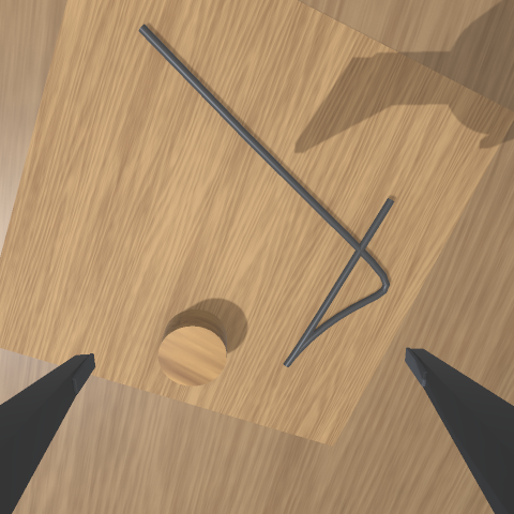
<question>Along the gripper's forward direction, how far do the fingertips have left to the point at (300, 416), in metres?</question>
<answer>About 0.149m</answer>
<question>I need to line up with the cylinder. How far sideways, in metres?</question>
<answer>Left 0.037m</answer>
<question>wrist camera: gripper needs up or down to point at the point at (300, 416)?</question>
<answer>Down</answer>
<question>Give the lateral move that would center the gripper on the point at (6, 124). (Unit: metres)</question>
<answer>Left 0.138m</answer>
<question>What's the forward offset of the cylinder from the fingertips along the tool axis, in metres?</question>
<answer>About 0.120m</answer>
